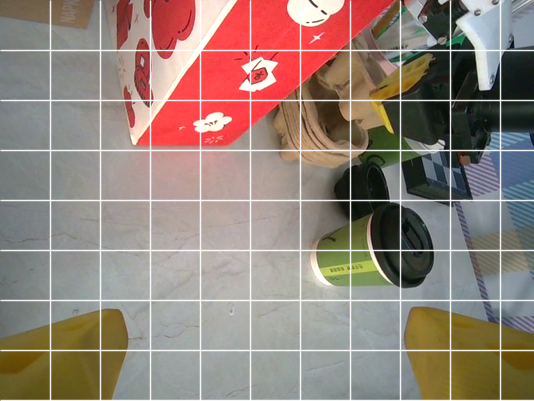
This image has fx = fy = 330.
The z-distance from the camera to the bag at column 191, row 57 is 0.215 m.
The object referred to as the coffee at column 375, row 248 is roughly 0.131 m long.
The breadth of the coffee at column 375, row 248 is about 0.078 m.
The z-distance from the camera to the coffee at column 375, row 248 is 0.316 m.
